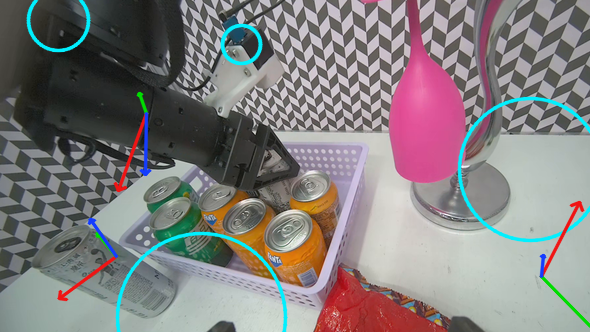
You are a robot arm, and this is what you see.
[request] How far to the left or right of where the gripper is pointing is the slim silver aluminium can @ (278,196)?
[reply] Left: 2.7 inches
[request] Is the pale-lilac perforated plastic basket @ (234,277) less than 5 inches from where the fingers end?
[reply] No
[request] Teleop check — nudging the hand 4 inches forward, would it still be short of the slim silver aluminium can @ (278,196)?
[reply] Yes
